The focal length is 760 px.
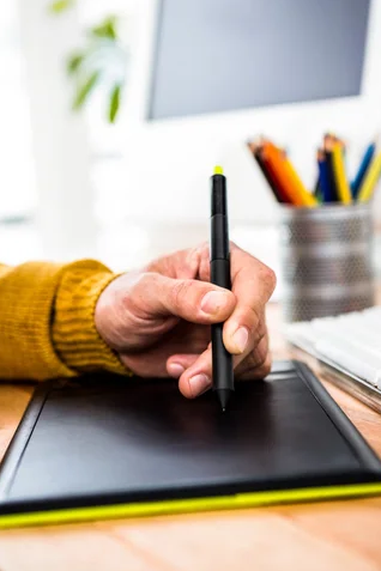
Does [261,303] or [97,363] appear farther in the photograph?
[97,363]

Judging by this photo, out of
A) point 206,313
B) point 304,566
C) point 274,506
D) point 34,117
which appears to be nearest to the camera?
point 304,566

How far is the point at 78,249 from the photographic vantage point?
1.38m

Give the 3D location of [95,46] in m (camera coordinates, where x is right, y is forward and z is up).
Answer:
(-0.18, 1.42, 0.45)

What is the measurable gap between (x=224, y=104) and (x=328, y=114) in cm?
17

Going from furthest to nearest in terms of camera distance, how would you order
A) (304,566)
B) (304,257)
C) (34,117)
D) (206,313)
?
(34,117) > (304,257) > (206,313) > (304,566)

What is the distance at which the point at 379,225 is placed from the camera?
32.2 inches

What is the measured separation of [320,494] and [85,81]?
121 cm

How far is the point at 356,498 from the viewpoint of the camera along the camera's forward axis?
1.10 feet

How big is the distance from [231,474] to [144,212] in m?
0.73

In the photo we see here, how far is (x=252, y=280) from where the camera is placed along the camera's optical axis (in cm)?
49

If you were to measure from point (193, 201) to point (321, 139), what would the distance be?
0.71 feet

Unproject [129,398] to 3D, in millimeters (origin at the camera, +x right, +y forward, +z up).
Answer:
(-39, 496, -73)

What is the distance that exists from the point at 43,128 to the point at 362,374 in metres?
1.33

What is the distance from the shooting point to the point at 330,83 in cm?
80

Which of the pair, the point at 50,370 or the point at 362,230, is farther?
the point at 362,230

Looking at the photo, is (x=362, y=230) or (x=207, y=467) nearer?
(x=207, y=467)

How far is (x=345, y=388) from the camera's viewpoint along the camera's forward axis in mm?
502

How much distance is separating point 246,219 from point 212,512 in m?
0.60

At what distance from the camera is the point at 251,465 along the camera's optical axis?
13.8 inches

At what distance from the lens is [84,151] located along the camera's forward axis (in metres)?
1.71

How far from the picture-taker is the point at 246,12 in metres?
0.87

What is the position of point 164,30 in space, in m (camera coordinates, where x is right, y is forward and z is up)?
(-0.03, 1.00, 0.34)
